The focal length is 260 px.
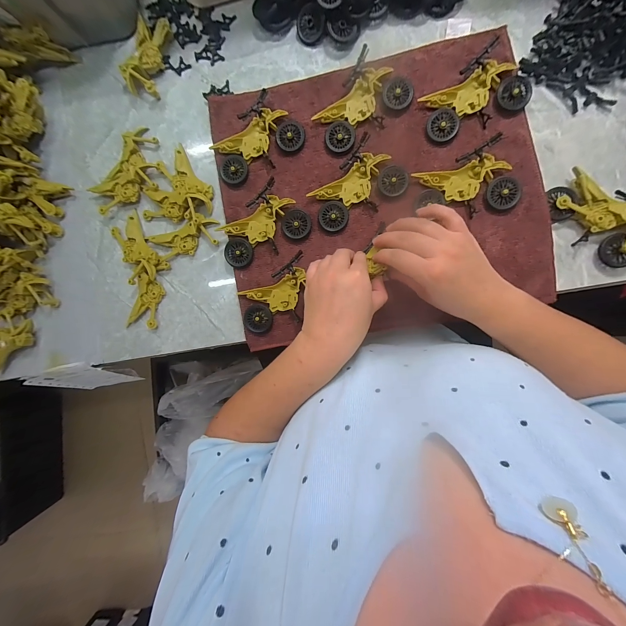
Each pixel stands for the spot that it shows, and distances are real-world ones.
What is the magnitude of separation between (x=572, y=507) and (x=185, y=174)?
0.486 metres

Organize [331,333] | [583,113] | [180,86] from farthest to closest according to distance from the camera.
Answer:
[180,86] → [583,113] → [331,333]

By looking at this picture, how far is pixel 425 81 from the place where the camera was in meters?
0.324

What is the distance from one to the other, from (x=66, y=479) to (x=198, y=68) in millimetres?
2003

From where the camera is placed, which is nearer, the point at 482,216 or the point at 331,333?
the point at 331,333

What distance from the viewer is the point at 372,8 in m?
0.328

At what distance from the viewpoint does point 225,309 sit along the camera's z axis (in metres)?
0.363

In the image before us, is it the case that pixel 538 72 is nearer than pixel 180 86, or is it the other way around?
pixel 538 72

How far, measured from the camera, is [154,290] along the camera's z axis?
36.5 cm

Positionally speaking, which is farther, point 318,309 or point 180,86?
point 180,86

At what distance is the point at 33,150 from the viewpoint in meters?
0.379

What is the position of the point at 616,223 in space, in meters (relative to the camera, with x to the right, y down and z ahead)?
(0.338, -0.100, 0.293)

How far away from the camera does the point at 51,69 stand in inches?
15.13

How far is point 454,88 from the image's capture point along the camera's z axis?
0.314 m

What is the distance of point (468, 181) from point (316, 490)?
1.184 ft

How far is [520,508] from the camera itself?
15.3 cm

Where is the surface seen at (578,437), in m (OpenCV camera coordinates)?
(0.183, 0.086, 0.181)

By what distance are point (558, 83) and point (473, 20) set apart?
12.9 centimetres

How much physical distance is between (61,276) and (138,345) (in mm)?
159

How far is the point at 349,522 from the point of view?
0.539 feet

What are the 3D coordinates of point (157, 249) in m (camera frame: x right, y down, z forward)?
(-0.217, -0.088, 0.366)

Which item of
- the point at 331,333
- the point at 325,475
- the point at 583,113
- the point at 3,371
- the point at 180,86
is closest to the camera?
the point at 325,475

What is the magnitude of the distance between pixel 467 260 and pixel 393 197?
5.19 inches
